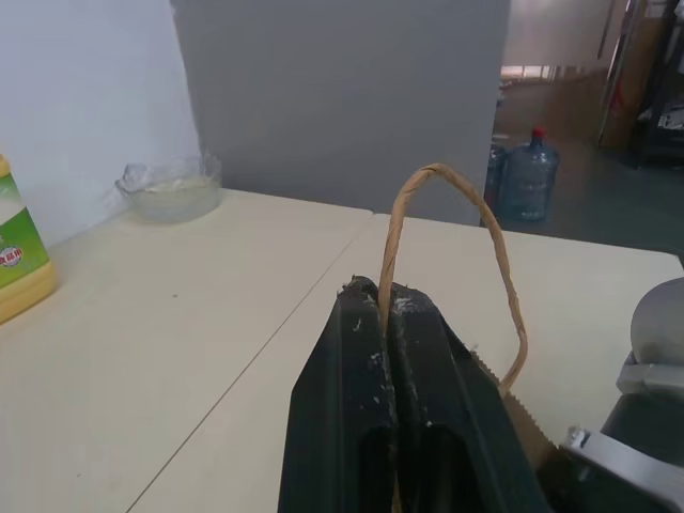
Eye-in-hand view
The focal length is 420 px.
depth from camera for the surface at column 308, row 281
Tell me briefly.
Maybe 513 mm.
Tell me if the surface at column 410, row 495 is farther away than the surface at column 354, row 221.
no
Depth estimate for the surface at column 154, row 183, please. Tell me briefly.
About 748 mm.
Quick one: depth of the surface at column 184, row 66? Tell me briefly.
Around 773 mm.
Given the surface at column 161, row 414 and the surface at column 170, row 221, return the one farther from the camera. Answer in a sentence.
The surface at column 170, row 221 is farther.
I need the actual distance from the surface at column 161, row 414 to the surface at column 154, row 183, not the on-screen one. Answer in a sentence.
My estimate is 508 mm.
